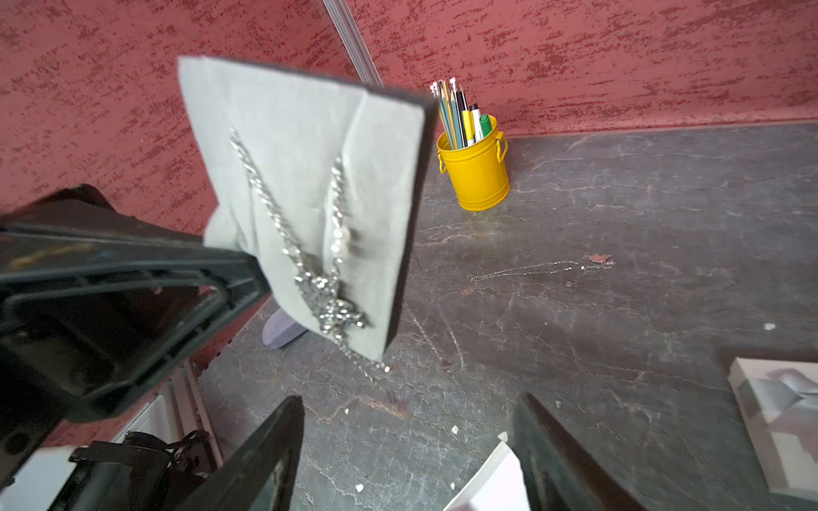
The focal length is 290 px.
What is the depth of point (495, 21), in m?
0.489
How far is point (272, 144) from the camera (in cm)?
7.5
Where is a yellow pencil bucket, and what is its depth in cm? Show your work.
Location: (475, 165)
Edge pixels: (450, 176), (504, 156)
Size in pixels = √((504 - 450)² + (176 - 156)²) = 58 px
Real size ≈ 8.6 cm
Distance = focal length × real size / size in pixels = 290 × 8.6 / 58 = 43.0 cm
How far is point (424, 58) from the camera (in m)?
0.624
